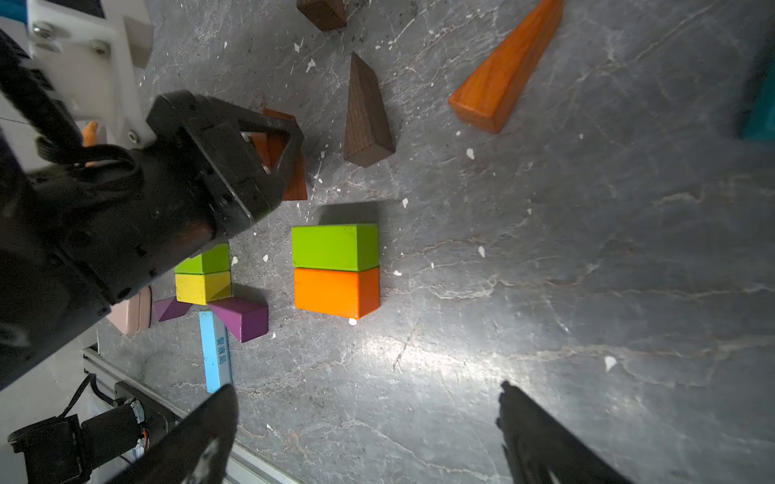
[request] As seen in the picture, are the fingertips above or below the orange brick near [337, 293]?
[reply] below
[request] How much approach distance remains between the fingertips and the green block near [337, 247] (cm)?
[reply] approx. 10.2 cm
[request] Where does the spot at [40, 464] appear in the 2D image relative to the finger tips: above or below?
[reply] below
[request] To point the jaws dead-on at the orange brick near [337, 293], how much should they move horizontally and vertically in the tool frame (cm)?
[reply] left: 2.6 cm, down: 2.5 cm
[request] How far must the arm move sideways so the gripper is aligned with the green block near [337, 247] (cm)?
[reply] left: 2.6 cm
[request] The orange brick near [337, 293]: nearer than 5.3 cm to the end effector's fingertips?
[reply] no
